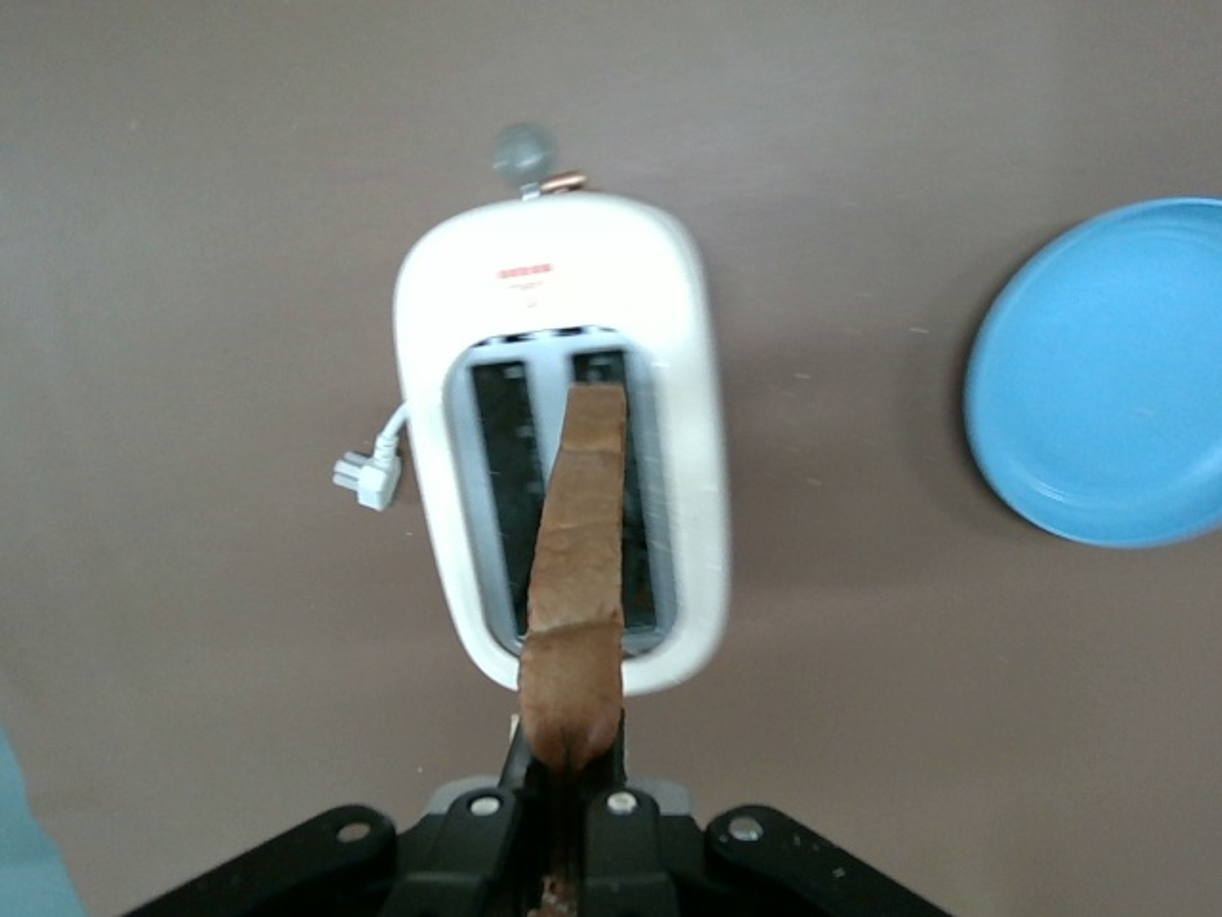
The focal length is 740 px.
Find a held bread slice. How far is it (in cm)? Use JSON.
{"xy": [577, 566], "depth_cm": 16.5}
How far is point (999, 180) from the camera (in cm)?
41.2
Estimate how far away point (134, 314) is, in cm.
47.2
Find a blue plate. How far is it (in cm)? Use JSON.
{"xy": [1102, 373], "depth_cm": 43.3}
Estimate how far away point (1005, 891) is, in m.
0.554
